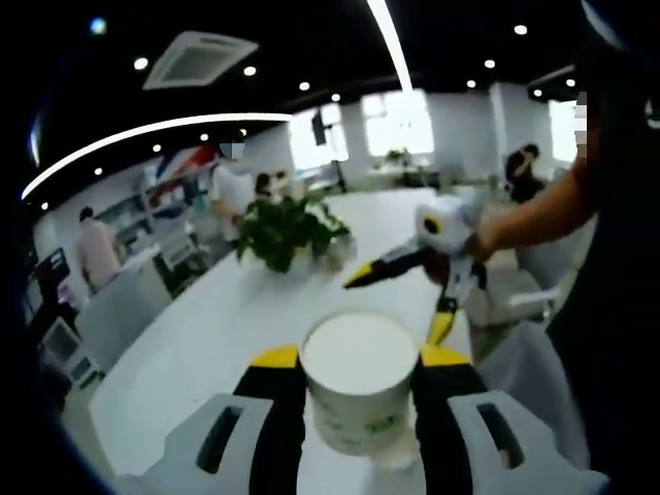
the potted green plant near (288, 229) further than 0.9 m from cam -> No.
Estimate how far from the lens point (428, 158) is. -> 4.81 m.
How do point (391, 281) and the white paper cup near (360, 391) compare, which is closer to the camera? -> The white paper cup near (360, 391).
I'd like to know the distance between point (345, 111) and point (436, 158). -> 2.61 m.
